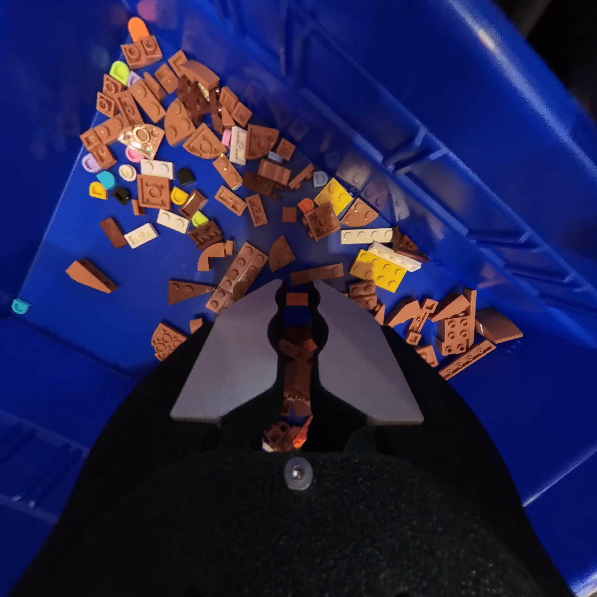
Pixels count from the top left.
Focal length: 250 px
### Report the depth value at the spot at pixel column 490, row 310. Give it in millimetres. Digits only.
168

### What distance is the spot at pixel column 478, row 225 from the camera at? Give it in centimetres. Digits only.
9.5

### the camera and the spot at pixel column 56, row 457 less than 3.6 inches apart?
No.

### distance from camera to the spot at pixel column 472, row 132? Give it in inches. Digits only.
2.5

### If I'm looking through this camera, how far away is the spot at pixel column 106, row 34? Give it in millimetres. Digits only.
113

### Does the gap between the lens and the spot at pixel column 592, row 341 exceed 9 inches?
No.

